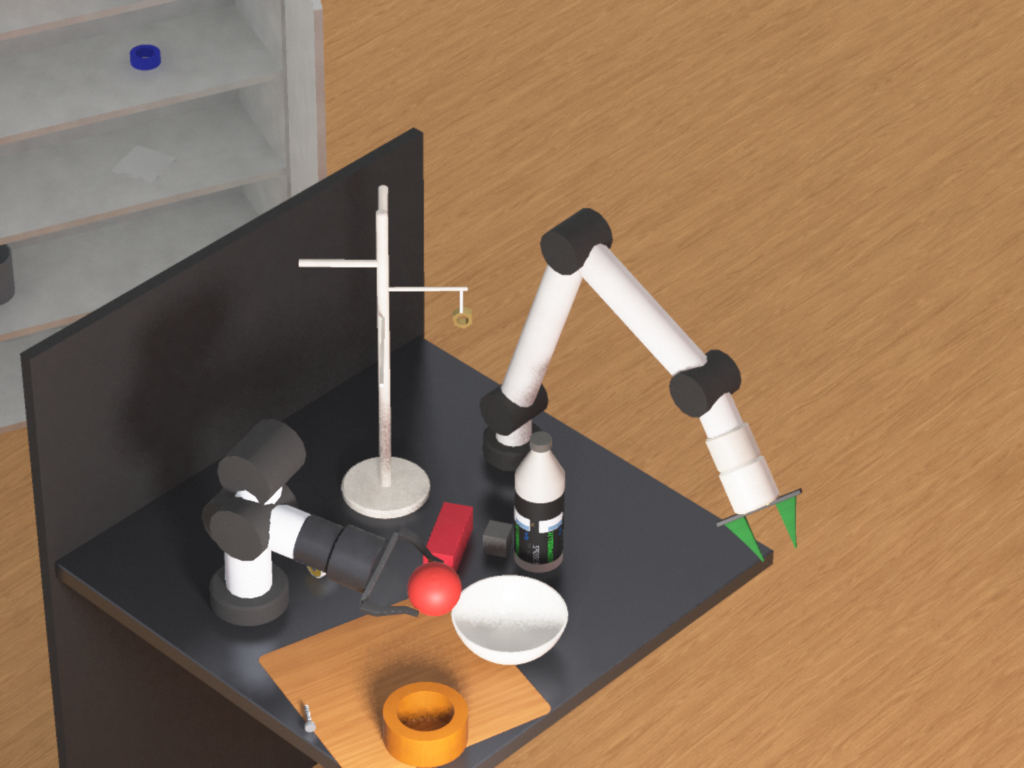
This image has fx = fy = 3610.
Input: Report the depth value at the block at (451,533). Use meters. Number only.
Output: 5.00
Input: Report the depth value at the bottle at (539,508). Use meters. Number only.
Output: 4.93
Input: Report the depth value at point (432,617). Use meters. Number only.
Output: 4.93
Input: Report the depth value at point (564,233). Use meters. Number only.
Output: 4.84
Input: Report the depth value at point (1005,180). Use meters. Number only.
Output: 7.02
